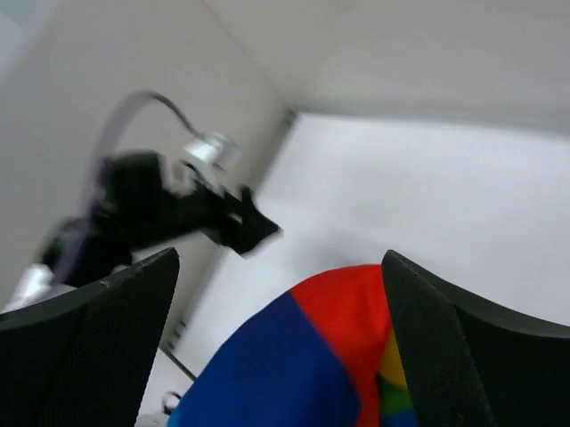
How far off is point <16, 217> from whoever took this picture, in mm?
587 mm.
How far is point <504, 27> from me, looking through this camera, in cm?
46.9 cm.
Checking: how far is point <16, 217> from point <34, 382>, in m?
0.668 m.
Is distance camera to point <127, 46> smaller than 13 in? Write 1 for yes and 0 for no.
0
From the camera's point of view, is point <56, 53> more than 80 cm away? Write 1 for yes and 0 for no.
0
